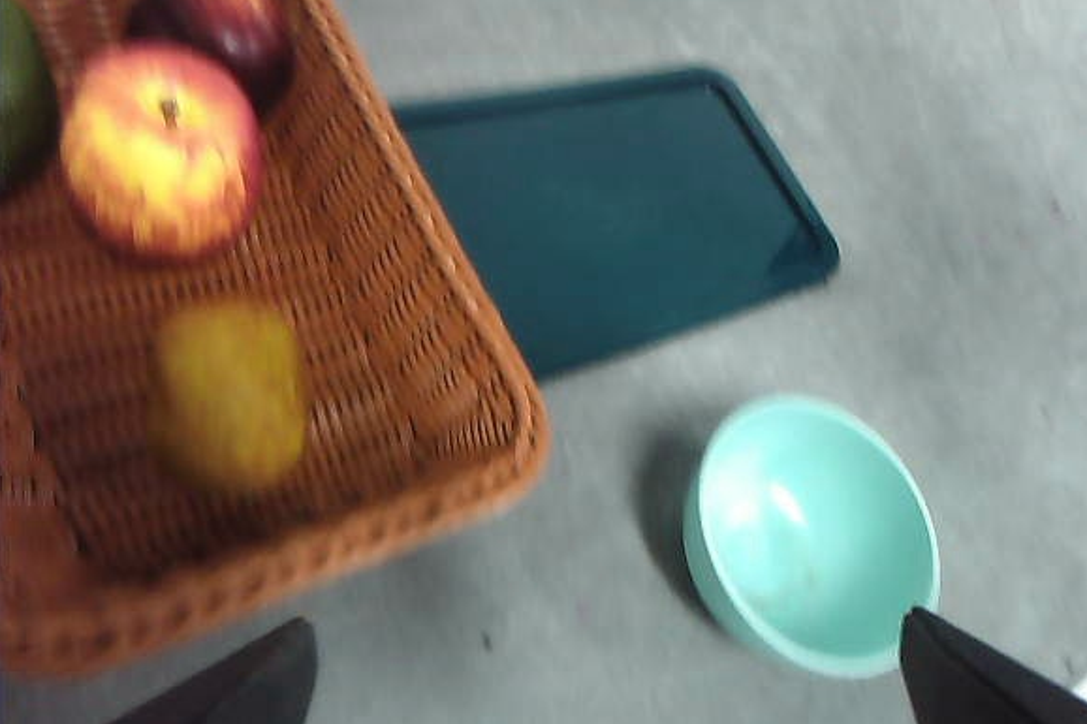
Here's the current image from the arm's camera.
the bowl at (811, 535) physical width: 4.9 inches.
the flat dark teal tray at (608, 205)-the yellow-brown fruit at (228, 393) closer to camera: The yellow-brown fruit.
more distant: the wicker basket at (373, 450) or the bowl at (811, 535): The bowl.
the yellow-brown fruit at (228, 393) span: 2.7 inches.
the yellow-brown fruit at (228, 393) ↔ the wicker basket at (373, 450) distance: 2.9 inches.
